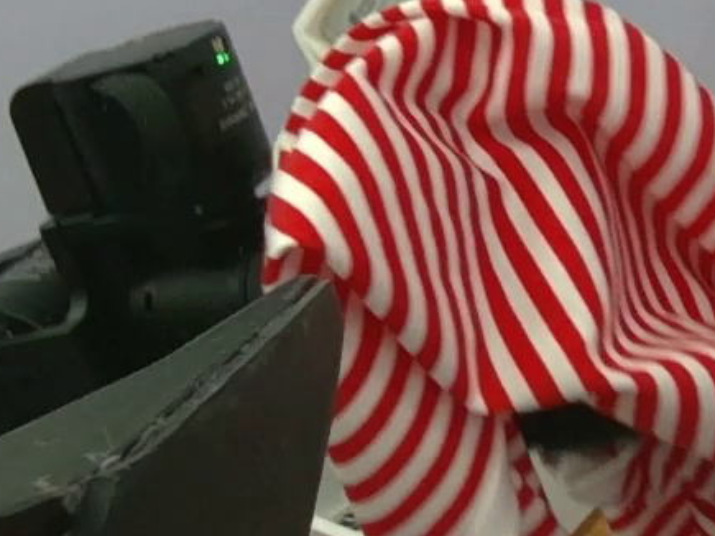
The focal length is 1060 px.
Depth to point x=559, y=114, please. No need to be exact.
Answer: 0.21 m
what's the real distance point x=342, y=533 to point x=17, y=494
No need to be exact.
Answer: 0.74 m
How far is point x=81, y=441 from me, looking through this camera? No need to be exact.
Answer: 0.10 m
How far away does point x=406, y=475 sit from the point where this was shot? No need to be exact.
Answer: 0.21 m
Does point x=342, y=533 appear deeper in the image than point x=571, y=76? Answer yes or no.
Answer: Yes
